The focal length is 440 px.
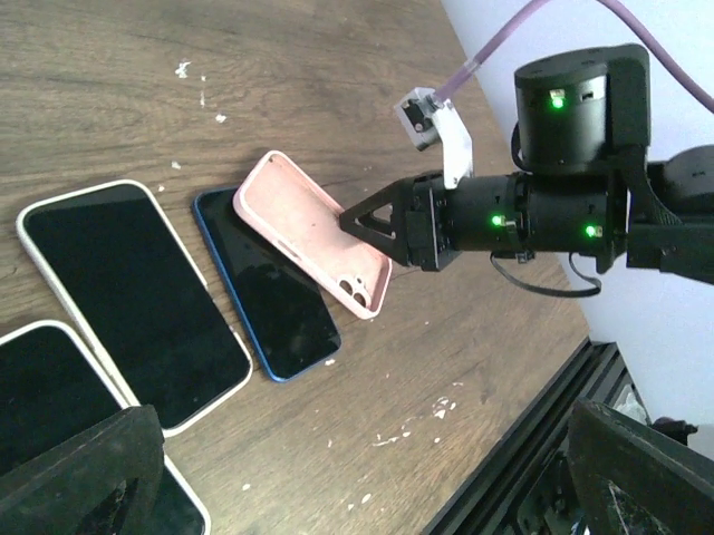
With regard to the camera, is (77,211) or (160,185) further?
(160,185)

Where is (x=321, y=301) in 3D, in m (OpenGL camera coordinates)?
(-0.032, -0.024, -0.348)

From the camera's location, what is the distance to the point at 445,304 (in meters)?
0.46

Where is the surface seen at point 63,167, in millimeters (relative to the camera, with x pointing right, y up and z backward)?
(-183, 63, -265)

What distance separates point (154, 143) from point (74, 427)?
0.19 m

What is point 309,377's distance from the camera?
0.33 meters

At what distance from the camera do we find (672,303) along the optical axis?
637 millimetres

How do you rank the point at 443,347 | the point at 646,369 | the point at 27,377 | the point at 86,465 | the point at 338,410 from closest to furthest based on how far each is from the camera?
the point at 86,465 → the point at 27,377 → the point at 338,410 → the point at 443,347 → the point at 646,369

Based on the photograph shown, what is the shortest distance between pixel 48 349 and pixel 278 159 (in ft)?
0.69

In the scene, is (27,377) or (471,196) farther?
(471,196)

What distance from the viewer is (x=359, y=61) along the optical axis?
0.50 metres

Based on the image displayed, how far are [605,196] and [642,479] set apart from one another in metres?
0.23

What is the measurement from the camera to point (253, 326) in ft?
1.00

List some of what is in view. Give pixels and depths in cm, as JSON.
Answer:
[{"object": "blue-rimmed phone", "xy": [273, 307], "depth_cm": 31.9}, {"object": "white-rimmed phones", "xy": [134, 290], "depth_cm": 25.8}]

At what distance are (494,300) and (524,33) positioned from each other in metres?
0.44

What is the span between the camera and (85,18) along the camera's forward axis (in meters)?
0.30

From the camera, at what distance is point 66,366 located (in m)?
0.23

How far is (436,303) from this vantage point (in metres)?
0.45
